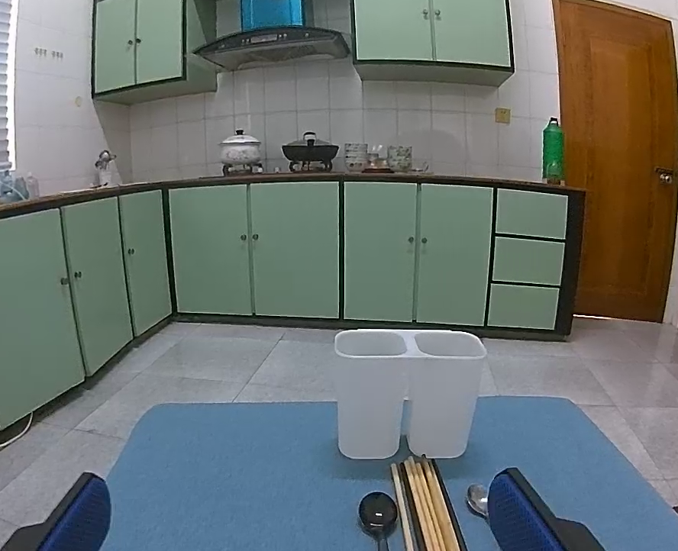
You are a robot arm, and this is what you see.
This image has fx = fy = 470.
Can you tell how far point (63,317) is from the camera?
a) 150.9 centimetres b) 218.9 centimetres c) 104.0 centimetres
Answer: a)
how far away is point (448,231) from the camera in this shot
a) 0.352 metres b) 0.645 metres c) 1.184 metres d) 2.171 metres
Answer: d)
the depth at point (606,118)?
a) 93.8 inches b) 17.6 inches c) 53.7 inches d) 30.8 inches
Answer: a)
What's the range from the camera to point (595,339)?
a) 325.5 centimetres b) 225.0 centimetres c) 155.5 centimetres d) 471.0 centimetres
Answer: b)
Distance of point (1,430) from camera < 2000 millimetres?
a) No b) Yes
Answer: b)
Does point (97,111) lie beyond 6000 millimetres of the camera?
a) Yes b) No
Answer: b)
